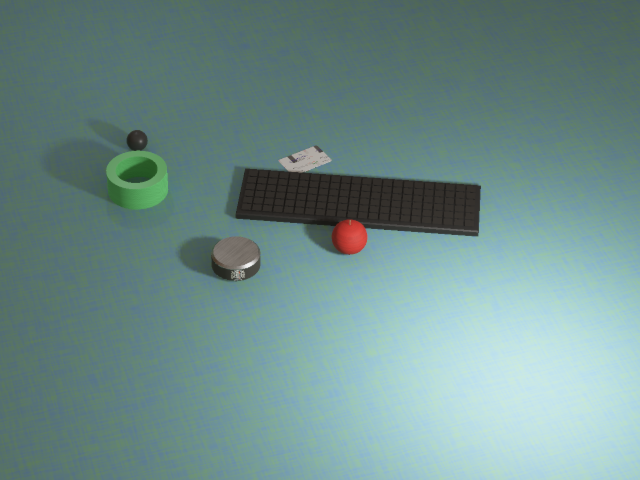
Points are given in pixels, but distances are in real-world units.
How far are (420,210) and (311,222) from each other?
197 mm

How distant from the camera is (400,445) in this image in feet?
8.716

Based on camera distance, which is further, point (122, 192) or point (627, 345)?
point (122, 192)

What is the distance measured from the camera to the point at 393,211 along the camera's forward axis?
3.048 metres

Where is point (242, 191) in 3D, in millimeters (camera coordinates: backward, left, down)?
(-3089, 140, -88)

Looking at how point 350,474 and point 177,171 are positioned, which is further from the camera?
point 177,171

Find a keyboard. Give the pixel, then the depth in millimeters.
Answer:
(360, 202), 3066 millimeters

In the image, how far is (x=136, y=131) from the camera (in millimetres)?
3175

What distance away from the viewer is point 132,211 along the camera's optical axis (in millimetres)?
3066

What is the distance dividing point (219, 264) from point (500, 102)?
731 millimetres

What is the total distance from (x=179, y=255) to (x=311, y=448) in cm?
50.1

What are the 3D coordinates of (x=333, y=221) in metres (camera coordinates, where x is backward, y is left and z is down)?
(-3.033, -0.024, -0.033)

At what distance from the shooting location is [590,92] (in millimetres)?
3349

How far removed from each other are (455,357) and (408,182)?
1.420 feet

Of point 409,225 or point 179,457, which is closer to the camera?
point 179,457

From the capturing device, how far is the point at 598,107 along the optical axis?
10.870 ft

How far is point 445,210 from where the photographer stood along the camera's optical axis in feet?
10.015

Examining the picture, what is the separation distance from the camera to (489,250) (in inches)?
118.06
